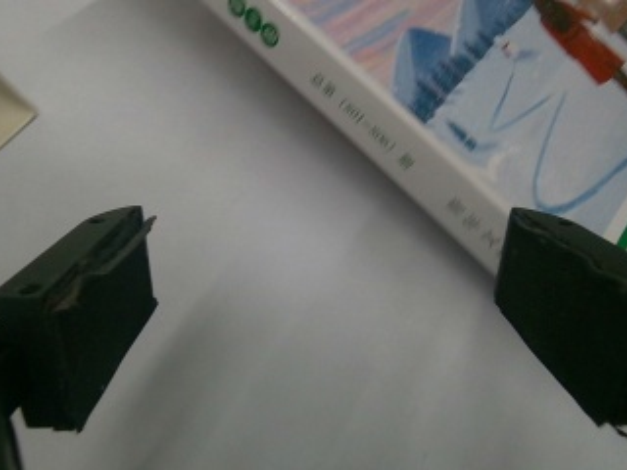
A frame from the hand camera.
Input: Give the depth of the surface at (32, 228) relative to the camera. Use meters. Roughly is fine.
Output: 0.13 m
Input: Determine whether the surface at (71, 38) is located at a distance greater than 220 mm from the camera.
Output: no
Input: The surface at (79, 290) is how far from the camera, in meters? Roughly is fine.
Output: 0.07 m
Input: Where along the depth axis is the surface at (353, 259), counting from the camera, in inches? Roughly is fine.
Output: 5 in
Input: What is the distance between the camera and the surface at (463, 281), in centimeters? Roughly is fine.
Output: 14 cm
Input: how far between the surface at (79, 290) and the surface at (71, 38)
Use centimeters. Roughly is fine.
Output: 15 cm
